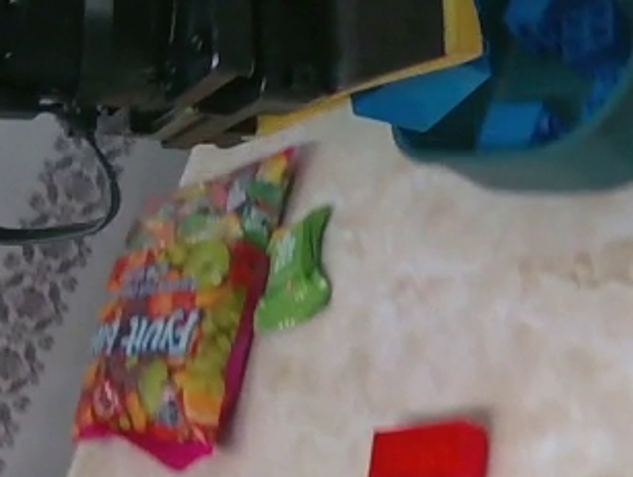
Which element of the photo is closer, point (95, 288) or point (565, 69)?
point (565, 69)

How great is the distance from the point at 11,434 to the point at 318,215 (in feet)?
1.288

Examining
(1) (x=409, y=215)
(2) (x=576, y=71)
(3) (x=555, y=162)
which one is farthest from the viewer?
(1) (x=409, y=215)

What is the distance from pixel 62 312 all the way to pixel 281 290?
12.54 inches

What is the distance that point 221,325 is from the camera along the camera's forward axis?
23.20 inches

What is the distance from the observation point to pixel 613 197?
40.2 cm

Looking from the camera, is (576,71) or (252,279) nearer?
(576,71)

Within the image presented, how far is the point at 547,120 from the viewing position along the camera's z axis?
16.55 inches

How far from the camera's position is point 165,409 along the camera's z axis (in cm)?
59.1

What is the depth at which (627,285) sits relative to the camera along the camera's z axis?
373mm

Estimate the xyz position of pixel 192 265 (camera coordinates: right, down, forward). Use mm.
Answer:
(-89, 21, 620)

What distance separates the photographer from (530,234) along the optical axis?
43.7 cm

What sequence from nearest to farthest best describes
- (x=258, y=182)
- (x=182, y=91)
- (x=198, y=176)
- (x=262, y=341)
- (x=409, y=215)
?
(x=182, y=91)
(x=409, y=215)
(x=262, y=341)
(x=258, y=182)
(x=198, y=176)

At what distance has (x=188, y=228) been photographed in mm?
658

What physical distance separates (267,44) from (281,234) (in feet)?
1.284

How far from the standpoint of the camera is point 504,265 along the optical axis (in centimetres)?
44.3

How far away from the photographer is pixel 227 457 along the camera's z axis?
57.2cm

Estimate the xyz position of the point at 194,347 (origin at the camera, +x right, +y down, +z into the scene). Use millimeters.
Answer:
(-83, 77, 582)

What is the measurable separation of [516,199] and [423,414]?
0.133 metres

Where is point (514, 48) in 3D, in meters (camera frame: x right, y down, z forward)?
(0.122, -0.117, 0.500)

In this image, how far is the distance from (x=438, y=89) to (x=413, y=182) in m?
0.267

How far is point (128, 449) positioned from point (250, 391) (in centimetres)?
16.1

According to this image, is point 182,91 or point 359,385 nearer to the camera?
point 182,91
